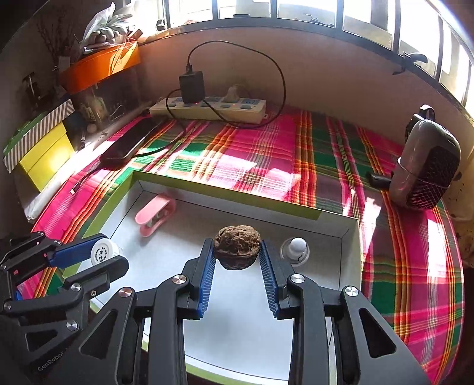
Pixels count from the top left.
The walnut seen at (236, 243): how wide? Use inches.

1.1 inches

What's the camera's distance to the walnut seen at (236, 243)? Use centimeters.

10.5 centimeters

